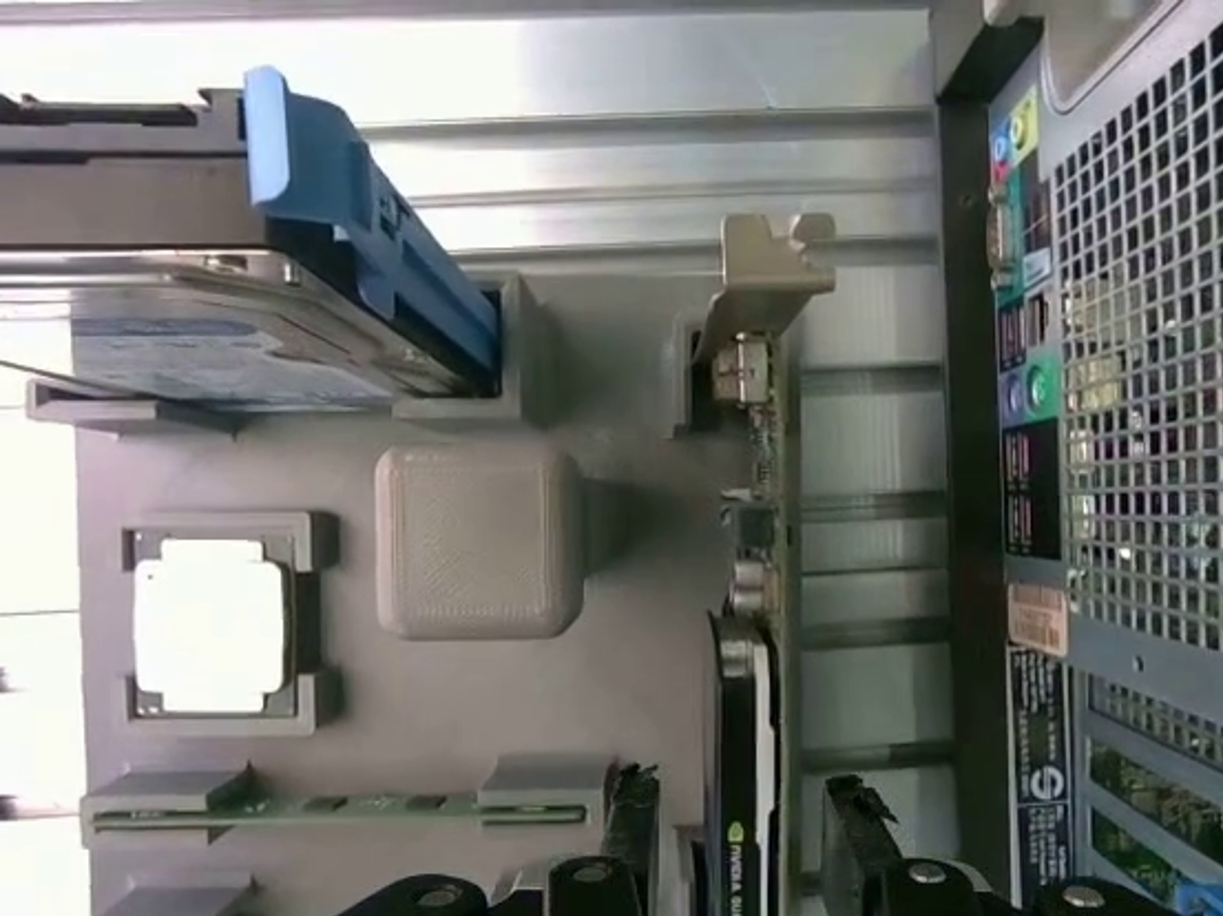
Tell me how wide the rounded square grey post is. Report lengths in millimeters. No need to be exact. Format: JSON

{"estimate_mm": 30}

